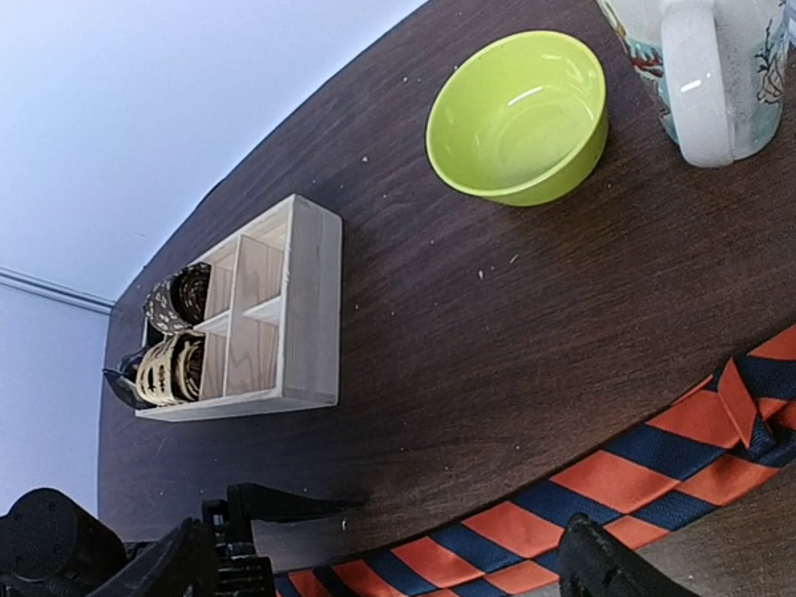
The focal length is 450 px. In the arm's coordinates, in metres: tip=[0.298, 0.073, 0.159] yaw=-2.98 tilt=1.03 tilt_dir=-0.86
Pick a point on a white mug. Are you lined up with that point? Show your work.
White mug: pixel (706, 49)
Where the gripper would land if lowered vertically: (579, 502)
Offset right in the image: about 0.105 m
Offset up in the image: about 0.114 m
Image right, in the arm's axes = (cos(yaw), sin(yaw)) = (cos(-2.98), sin(-2.98)) = (-0.987, -0.161)
Image up, in the arm's axes = (-sin(yaw), cos(yaw)) = (0.161, -0.987)
Move = offset right * image right + offset up * image up = 0.105 * (-0.987, -0.161) + 0.114 * (0.161, -0.987) = (-0.085, -0.129) m
New position = tip + move = (0.298, 0.073) + (-0.085, -0.129) = (0.213, -0.056) m
Distance to move = sqrt((-0.085)^2 + (-0.129)^2) = 0.154 m
Lined up (within 0.02 m)? 0.154 >= 0.02, so no
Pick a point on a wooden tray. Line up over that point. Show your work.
Wooden tray: pixel (269, 278)
Where the gripper would land if lowered vertically: (579, 502)
Offset right in the image: about -0.246 m
Offset up in the image: about 0.199 m
Image right, in the arm's axes = (cos(yaw), sin(yaw)) = (cos(-2.98), sin(-2.98)) = (-0.987, -0.161)
Image up, in the arm's axes = (-sin(yaw), cos(yaw)) = (0.161, -0.987)
Move = offset right * image right + offset up * image up = -0.246 * (-0.987, -0.161) + 0.199 * (0.161, -0.987) = (0.275, -0.157) m
New position = tip + move = (0.298, 0.073) + (0.275, -0.157) = (0.573, -0.084) m
Distance to move = sqrt(0.275^2 + (-0.157)^2) = 0.317 m
Lined up before moving (within 0.02 m)? 0.317 >= 0.02, so no
